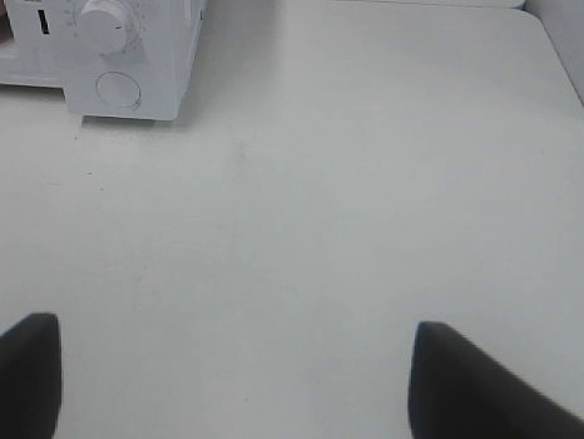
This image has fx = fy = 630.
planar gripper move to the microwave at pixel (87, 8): Left 10 centimetres; up 4 centimetres.
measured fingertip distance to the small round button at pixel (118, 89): 40 centimetres.
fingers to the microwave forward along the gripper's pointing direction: 35 centimetres.
